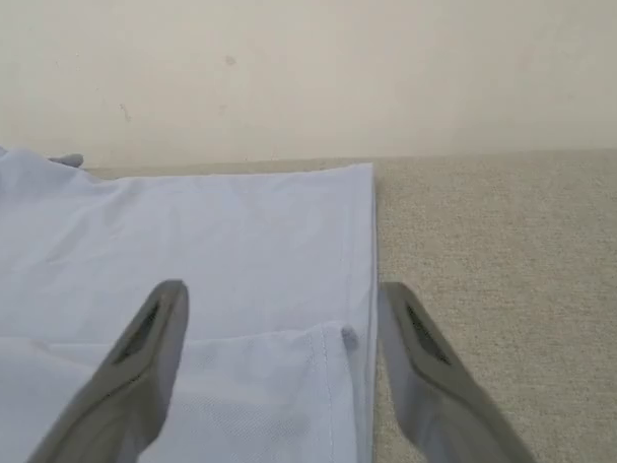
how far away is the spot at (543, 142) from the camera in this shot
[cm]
52.1 cm
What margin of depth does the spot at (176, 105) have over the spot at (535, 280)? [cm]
25.7 cm
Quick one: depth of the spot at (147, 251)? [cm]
31.2 cm
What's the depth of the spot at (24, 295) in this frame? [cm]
28.5 cm
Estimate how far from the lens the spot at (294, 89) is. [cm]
50.6 cm
